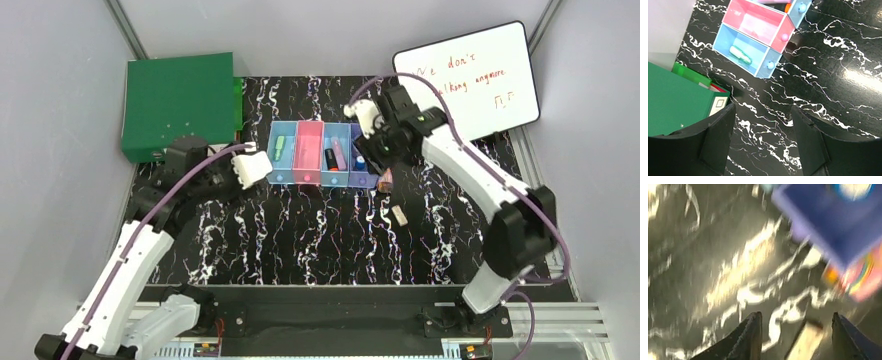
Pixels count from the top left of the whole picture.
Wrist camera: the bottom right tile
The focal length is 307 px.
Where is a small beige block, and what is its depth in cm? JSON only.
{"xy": [804, 347], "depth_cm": 30.7}
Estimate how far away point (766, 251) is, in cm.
29.0
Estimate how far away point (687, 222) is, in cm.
28.2
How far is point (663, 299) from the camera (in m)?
0.305
